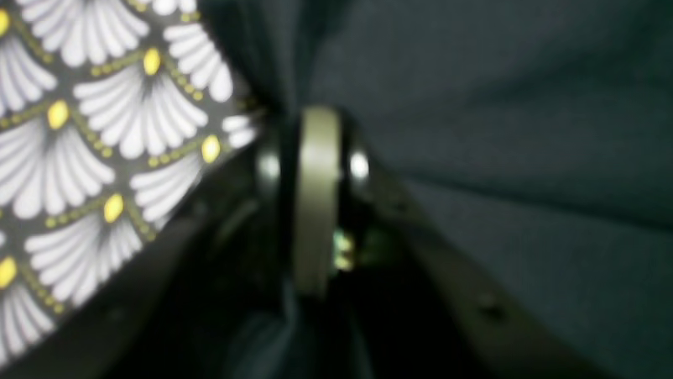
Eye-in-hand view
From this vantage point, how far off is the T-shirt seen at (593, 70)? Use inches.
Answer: Approx. 5.2 in
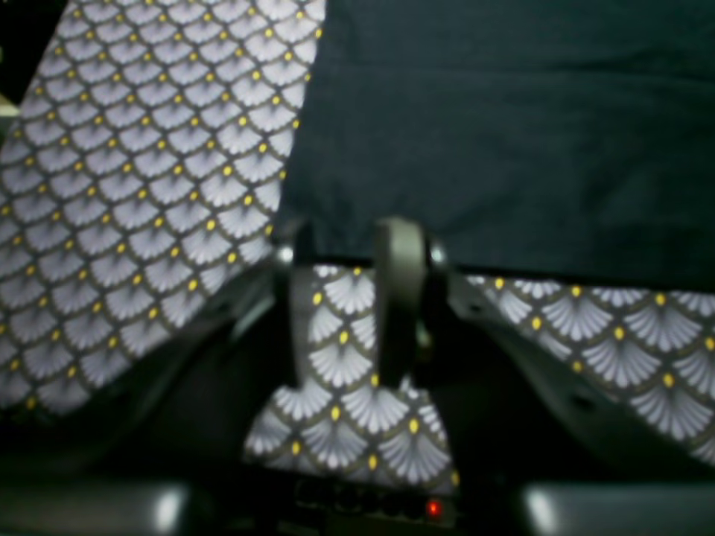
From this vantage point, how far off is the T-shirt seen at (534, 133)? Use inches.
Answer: Approx. 9.8 in
